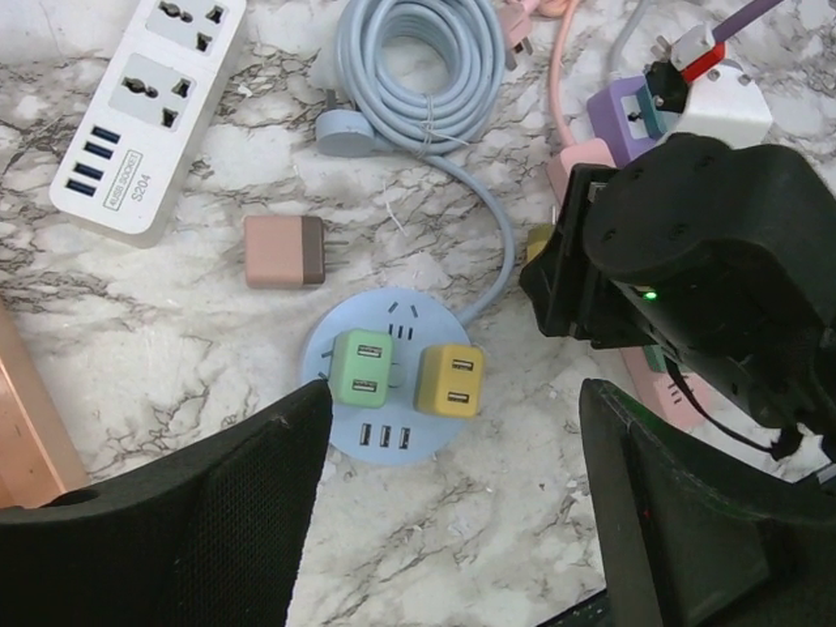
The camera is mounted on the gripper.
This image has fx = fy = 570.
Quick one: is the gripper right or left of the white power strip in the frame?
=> right
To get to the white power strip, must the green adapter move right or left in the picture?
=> left
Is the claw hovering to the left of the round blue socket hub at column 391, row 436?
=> no
